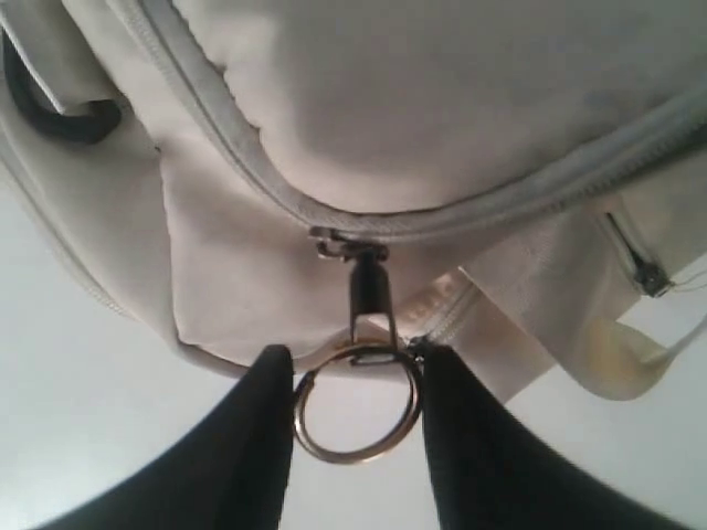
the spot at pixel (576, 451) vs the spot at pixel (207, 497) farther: spot at pixel (576, 451)
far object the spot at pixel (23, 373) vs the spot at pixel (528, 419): spot at pixel (23, 373)
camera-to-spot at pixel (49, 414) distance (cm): 41.2
